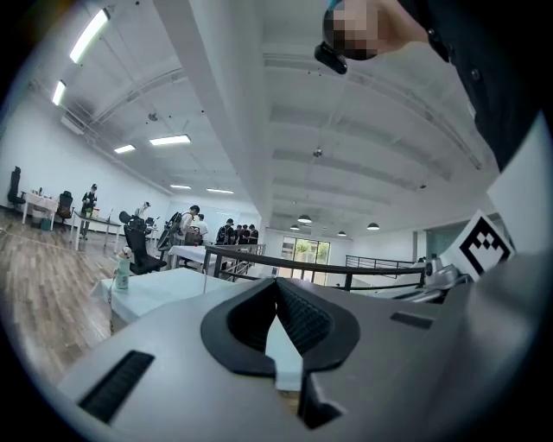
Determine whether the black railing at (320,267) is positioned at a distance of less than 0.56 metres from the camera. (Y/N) N.
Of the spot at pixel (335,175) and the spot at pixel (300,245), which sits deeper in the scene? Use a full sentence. Between the spot at pixel (335,175) and the spot at pixel (300,245), the object deeper in the scene is the spot at pixel (300,245).
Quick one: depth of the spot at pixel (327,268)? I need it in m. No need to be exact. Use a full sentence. Along the camera's viewing axis, the spot at pixel (327,268) is 1.2 metres out.
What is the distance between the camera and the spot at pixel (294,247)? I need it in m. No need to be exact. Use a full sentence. The spot at pixel (294,247) is at a depth of 6.3 metres.
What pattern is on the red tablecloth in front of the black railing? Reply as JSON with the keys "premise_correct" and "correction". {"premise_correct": false, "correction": "The cloth on the table is a pale white or light blue, not red, and it looks plain."}
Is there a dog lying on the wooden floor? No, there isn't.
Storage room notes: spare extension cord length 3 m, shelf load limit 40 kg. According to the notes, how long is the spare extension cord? 3 m
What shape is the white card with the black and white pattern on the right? It is a square, seen tilted at an angle.
